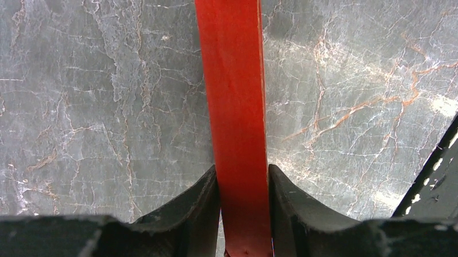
- How far must I push the gripper forward so the fingertips line up with the red strip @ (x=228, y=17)?
- 0.6in
- Give the horizontal offset in the image from the fingertips to the red strip.
- left by 0.2in
